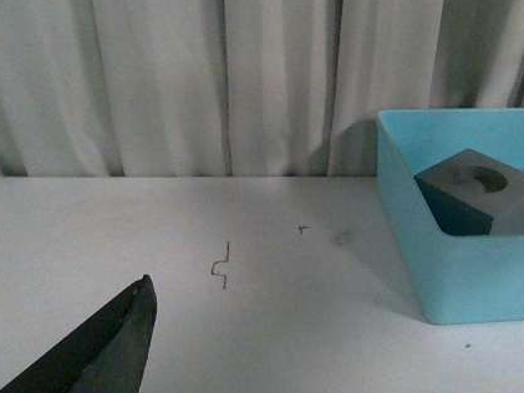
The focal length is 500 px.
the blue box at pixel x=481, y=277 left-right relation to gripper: right
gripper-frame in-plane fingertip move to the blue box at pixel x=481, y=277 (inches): 5.3 to the right / 7.7 down
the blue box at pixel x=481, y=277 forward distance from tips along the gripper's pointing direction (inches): 8.8
